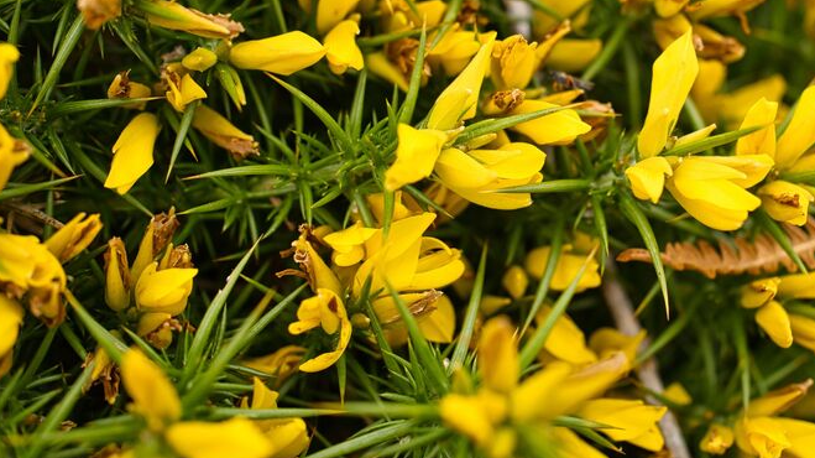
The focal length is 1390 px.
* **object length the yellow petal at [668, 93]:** 15 millimeters
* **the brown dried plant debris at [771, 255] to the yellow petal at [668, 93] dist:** 28 millimeters
